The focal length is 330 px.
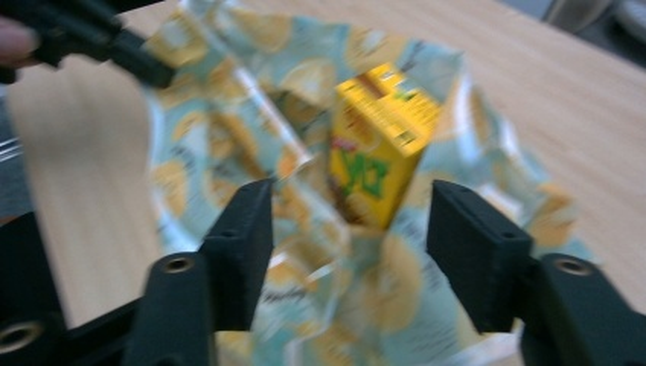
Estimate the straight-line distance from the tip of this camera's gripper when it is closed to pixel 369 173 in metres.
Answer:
0.10

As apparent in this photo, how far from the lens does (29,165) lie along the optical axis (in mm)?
292

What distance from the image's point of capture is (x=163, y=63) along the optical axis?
0.23m

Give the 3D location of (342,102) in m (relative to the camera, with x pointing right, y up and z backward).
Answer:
(0.011, 0.046, -0.191)

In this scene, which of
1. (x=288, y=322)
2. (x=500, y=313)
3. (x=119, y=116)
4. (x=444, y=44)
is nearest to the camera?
(x=500, y=313)

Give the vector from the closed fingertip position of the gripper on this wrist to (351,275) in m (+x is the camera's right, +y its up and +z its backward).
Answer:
(0.010, -0.055, -0.109)

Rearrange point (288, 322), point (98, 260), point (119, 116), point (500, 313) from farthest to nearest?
1. point (119, 116)
2. point (98, 260)
3. point (288, 322)
4. point (500, 313)

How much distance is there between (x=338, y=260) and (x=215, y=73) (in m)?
0.16

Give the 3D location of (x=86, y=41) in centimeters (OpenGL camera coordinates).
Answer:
(-15.2, 9.0, -21.1)

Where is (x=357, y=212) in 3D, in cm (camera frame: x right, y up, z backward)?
(2.6, -2.2, -24.8)

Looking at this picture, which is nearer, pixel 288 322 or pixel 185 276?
pixel 185 276

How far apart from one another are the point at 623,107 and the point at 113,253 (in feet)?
1.64

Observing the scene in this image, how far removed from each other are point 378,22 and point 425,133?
32.3cm

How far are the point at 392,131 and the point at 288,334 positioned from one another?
0.437ft

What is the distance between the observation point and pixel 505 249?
0.07 m

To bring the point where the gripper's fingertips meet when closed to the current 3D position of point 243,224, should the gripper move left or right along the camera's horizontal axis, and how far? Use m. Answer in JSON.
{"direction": "left", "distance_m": 0.027}

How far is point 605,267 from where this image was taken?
242 millimetres

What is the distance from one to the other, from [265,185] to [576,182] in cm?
30.2

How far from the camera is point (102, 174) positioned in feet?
0.94

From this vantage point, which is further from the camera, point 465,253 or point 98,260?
point 98,260

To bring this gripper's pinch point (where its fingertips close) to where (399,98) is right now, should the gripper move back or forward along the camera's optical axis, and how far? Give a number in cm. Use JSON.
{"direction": "forward", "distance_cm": 7.0}

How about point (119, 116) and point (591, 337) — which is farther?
point (119, 116)

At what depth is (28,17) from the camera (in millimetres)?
197

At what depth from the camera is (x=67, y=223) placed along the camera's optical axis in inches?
10.16

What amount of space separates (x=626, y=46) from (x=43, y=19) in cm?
198.8

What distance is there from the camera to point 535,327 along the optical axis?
6.7 cm

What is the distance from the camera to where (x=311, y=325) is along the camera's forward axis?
202 mm
